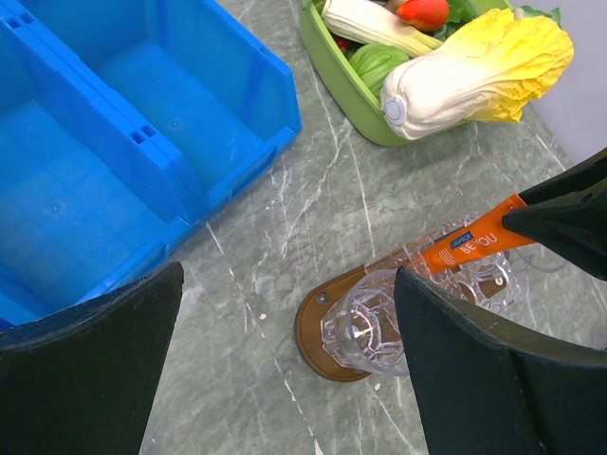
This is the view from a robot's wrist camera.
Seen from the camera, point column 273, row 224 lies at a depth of 41.9 centimeters.
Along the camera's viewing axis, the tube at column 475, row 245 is 33.7 centimeters out.
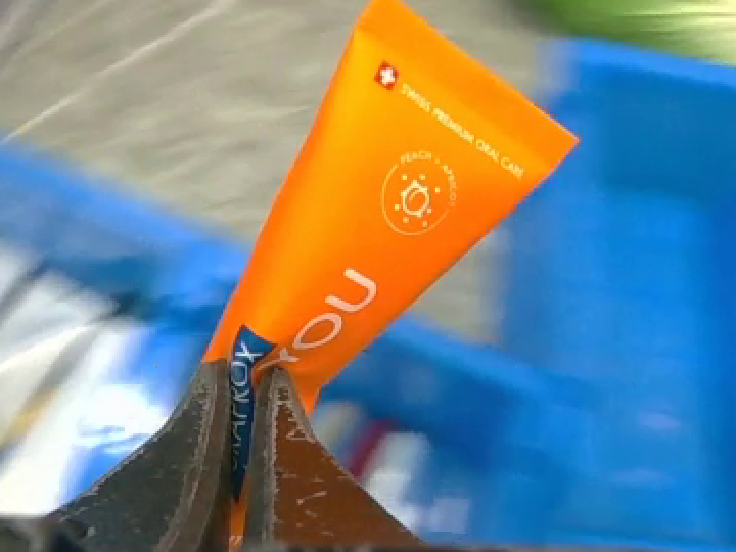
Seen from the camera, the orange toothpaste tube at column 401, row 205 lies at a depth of 13.5 centimeters.
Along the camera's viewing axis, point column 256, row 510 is 8.2 centimeters out.
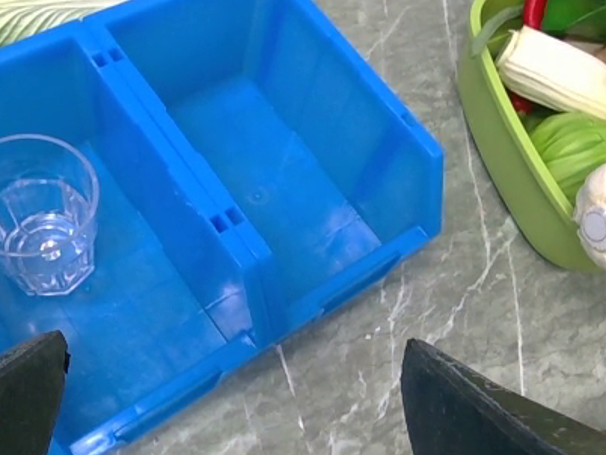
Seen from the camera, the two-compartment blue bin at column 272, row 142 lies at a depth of 50.7 centimeters.
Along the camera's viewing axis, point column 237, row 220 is 34.7 centimeters out.
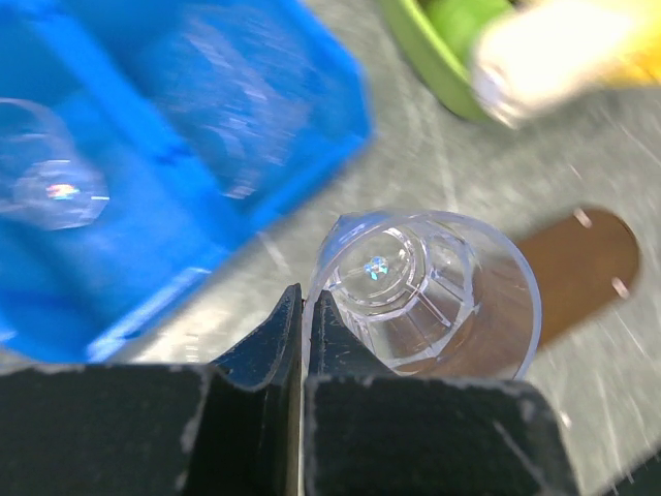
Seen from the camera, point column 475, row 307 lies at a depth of 17.6 centimeters.
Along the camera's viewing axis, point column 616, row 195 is 45.3 centimeters out.
